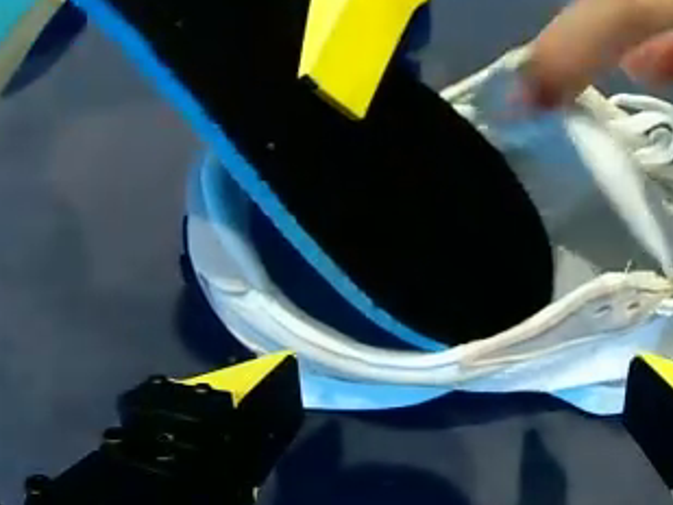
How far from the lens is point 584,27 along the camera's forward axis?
3.61 inches

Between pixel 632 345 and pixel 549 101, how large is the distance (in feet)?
0.32

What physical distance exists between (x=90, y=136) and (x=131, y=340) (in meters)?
0.16

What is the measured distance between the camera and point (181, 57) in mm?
69

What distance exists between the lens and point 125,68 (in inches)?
12.68

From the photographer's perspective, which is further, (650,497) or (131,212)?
(131,212)

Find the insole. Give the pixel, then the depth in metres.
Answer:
(264, 75), 0.085 metres

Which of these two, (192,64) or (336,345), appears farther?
(336,345)

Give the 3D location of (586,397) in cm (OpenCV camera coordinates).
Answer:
(10.2, 6.6, 16.9)

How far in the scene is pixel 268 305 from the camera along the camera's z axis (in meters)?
0.12

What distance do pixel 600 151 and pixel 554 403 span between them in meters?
0.12

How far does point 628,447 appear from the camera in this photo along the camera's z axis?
0.563ft

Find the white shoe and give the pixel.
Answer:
[656,290]

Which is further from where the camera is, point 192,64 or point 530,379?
point 530,379

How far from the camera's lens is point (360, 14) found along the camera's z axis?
0.10 meters

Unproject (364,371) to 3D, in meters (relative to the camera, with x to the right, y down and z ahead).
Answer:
(0.007, 0.034, 0.128)

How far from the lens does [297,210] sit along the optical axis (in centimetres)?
8.9

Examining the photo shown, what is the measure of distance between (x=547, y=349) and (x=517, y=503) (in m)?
0.10

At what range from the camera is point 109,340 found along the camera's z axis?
0.23 metres
